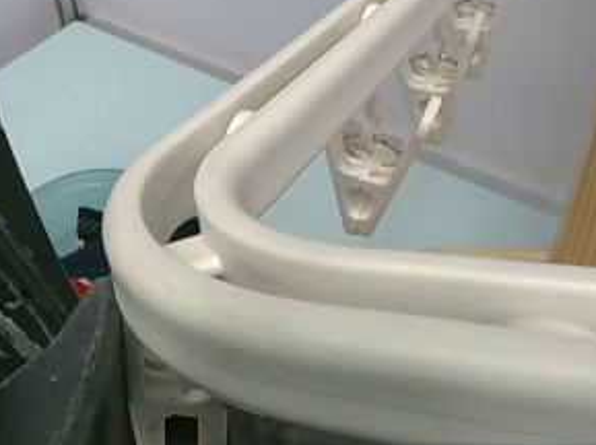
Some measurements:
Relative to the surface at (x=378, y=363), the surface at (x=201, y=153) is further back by 6 centimeters.
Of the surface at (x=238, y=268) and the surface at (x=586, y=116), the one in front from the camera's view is the surface at (x=238, y=268).
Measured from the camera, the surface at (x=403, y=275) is 10 centimeters away.
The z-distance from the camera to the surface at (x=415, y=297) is 10 centimeters.
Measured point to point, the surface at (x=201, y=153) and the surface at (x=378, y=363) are 7 centimeters apart.
